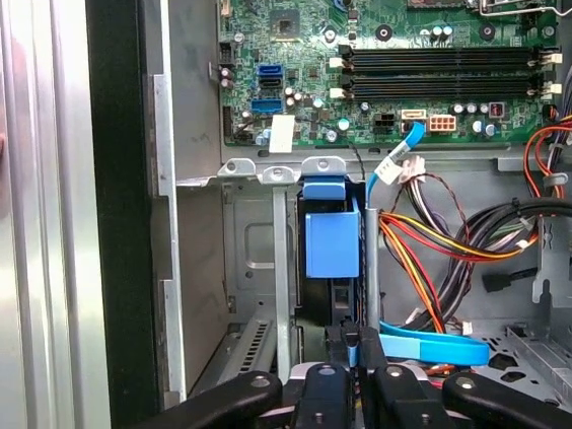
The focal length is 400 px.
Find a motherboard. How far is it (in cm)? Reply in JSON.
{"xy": [359, 39], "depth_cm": 29.1}
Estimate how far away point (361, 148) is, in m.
0.30
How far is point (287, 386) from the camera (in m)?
0.11
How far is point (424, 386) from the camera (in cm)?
10.6
